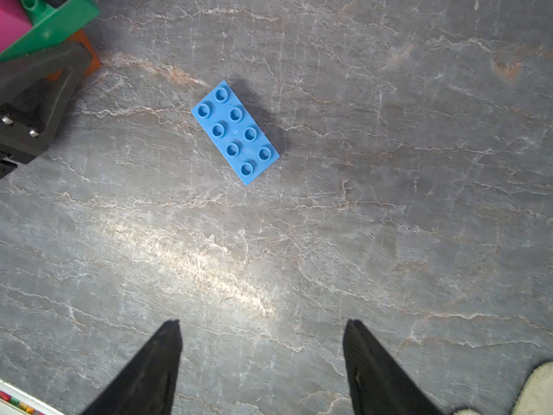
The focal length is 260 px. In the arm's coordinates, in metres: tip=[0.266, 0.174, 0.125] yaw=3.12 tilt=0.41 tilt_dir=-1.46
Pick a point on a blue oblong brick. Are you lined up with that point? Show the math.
Blue oblong brick: at (236, 131)
Going straight down, the gripper lands at: (269, 248)
Offset right in the image: about -0.024 m
Offset up in the image: about 0.083 m
Image right, in the arm's axes = (cos(yaw), sin(yaw)) = (cos(3.12), sin(3.12)) = (-1.000, 0.022)
Image up, in the arm's axes = (-sin(yaw), cos(yaw)) = (-0.022, -1.000)
Move = offset right * image right + offset up * image up = -0.024 * (-1.000, 0.022) + 0.083 * (-0.022, -1.000) = (0.022, -0.084) m
Goal = tip + move = (0.266, 0.174) + (0.022, -0.084) = (0.288, 0.090) m
Distance to move = sqrt(0.022^2 + (-0.084)^2) = 0.087 m
Lined up (within 0.02 m)? 0.087 >= 0.02, so no
